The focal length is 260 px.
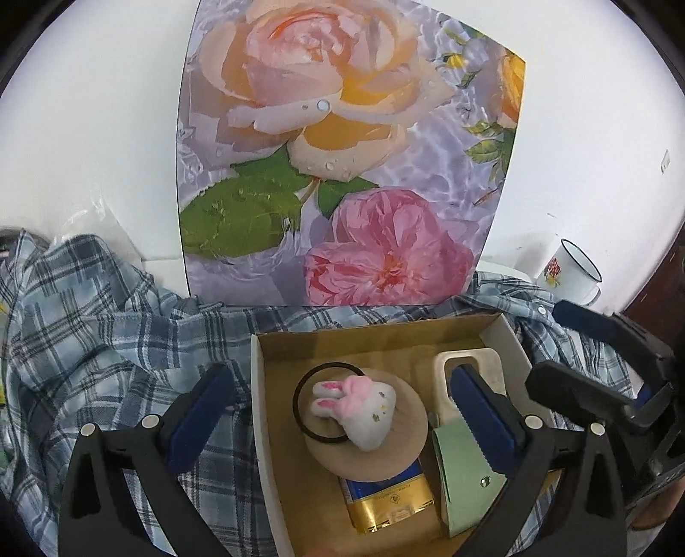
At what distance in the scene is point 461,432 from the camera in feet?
0.498

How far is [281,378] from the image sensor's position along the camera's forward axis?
190mm

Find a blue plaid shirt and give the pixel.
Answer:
[107,309]

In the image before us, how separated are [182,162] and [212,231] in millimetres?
62

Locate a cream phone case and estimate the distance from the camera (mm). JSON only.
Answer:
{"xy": [483, 364], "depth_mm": 189}

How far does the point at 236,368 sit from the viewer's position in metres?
0.183

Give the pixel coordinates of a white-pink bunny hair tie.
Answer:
(364, 406)

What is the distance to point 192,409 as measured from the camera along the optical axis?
73mm

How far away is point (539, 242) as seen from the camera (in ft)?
1.308

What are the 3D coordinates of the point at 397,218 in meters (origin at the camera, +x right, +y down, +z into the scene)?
(0.048, -0.060, 0.217)

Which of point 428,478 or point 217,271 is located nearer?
point 428,478

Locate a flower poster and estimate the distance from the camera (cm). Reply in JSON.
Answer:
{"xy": [342, 150], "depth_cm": 17.6}

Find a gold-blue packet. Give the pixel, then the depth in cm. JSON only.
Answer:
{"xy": [389, 501], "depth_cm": 12.8}

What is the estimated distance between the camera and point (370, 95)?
0.508ft

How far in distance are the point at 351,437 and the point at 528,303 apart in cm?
28.4

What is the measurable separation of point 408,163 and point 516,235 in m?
0.305

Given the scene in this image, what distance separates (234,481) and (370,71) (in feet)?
1.004

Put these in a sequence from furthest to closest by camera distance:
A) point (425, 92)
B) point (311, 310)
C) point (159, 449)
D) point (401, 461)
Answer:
point (311, 310) → point (425, 92) → point (401, 461) → point (159, 449)

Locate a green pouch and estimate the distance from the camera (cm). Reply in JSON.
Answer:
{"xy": [463, 479], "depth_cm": 13.5}

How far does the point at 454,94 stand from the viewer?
159mm

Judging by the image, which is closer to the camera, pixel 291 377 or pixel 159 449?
pixel 159 449

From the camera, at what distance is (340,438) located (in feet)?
0.442

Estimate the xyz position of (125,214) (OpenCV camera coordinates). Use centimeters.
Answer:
(-23.5, -8.0, 20.4)
